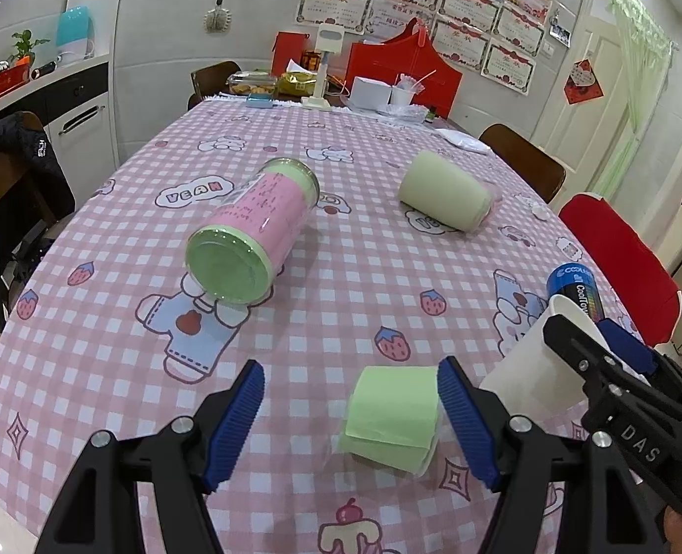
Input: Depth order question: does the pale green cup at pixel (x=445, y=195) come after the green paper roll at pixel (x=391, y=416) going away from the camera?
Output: Yes.
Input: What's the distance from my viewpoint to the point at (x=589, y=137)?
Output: 149.5 centimeters.
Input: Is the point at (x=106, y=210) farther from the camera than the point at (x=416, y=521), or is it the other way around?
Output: The point at (x=106, y=210).
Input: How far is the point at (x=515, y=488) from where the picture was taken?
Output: 4.7 centimeters.
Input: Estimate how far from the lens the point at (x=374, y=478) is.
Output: 15.0 centimeters.
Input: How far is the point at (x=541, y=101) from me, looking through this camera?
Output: 111.4 centimeters.
